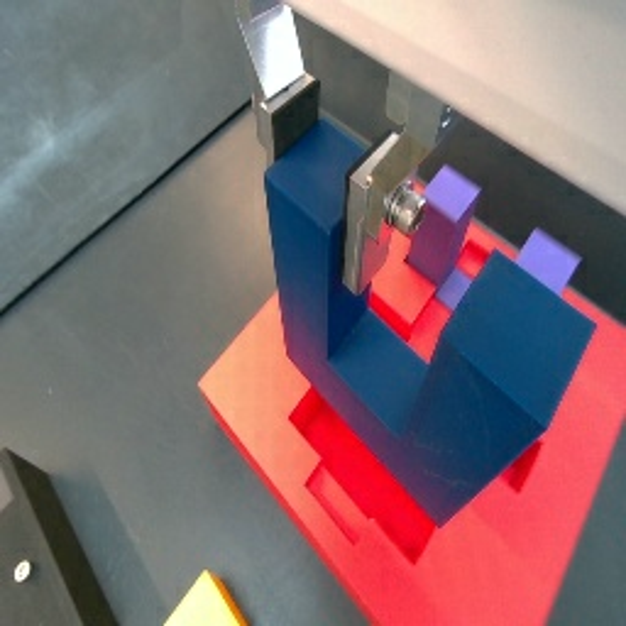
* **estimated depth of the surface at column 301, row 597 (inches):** 10
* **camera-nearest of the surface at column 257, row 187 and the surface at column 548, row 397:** surface at column 548, row 397
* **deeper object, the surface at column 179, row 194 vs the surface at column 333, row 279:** surface at column 179, row 194
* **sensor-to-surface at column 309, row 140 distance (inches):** 6
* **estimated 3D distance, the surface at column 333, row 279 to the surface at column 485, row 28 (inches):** 4
